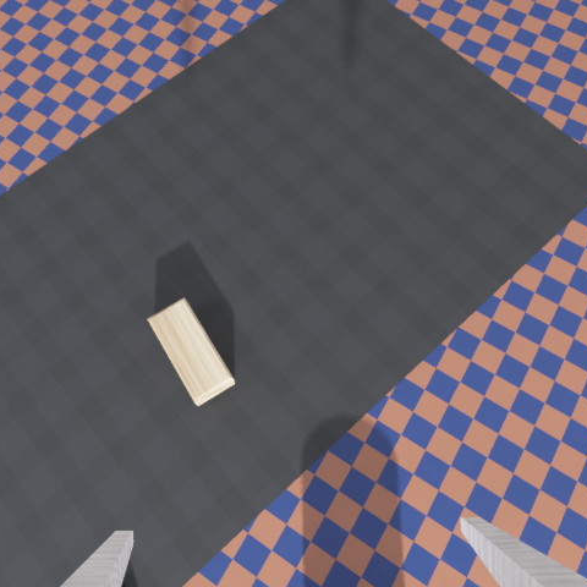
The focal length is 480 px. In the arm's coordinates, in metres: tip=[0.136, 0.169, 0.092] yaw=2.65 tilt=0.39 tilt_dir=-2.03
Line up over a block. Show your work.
Block: pixel (191, 351)
Where the gripper would land: (274, 496)
Gap right in the image: about -0.042 m
Gap up in the image: about 0.077 m
Image right, in the arm's axes = (cos(yaw), sin(yaw)) = (cos(2.65), sin(2.65)) = (-0.882, 0.472)
Image up, in the arm's axes = (-sin(yaw), cos(yaw)) = (-0.472, -0.882)
Move = gap right * image right + gap up * image up = -0.042 * (-0.882, 0.472) + 0.077 * (-0.472, -0.882) = (0.001, -0.088) m
Goal = tip + move = (0.136, 0.169) + (0.001, -0.088) = (0.137, 0.081) m
Distance to move = sqrt(0.001^2 + (-0.088)^2) = 0.088 m
Lined up already (within 0.02 m)? 0.088 >= 0.02, so no
